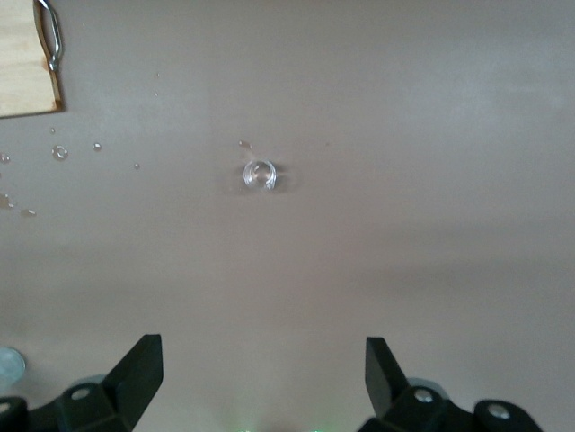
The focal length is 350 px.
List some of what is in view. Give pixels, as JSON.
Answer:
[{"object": "glass", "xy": [259, 174]}]

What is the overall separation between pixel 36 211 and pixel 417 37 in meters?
0.696

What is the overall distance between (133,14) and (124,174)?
0.817 ft

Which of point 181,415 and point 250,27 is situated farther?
point 181,415

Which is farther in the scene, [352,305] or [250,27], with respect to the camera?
[352,305]

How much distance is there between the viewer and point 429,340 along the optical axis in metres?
0.640

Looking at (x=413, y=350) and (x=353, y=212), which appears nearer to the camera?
(x=353, y=212)

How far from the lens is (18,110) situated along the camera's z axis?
1.798 ft

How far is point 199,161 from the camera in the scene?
57.9 centimetres

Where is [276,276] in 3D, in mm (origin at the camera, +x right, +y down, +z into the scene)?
(-24, 105, 618)

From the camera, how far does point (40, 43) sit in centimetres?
53.0

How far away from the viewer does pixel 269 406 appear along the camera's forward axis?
67.0 centimetres

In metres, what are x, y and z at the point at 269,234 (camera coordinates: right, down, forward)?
(-0.036, 0.030, 0.603)

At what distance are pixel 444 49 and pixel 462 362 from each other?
1.809 ft

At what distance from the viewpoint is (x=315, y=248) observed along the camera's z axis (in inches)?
23.91

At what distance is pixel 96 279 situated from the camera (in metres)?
0.621

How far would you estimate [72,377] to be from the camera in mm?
660

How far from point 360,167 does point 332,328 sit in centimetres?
29.5
